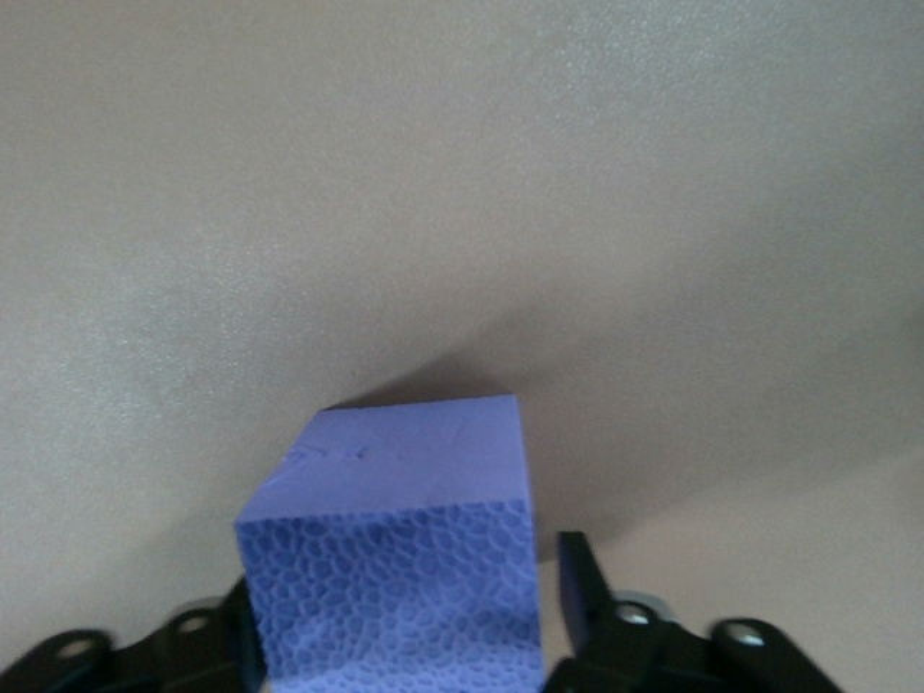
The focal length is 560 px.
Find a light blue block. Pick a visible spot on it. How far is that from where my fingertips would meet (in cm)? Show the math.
Where the fingertips would meet: at (428, 552), depth ≈ 16.4 cm
Light blue block: at (386, 537), depth ≈ 10.8 cm
Ahead = object depth - fingertip depth = 10.8 - 16.4 = -5.6 cm
Right of the fingertips ≈ -0.5 cm
Down from the fingertips ≈ -2.3 cm
Distance = √(ahead² + right² + down²) = √((-5.6)² + (-0.5)² + (-2.3)²) = 6.1 cm
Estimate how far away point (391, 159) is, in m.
0.147
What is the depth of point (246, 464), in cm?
17.1
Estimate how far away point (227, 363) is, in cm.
16.3
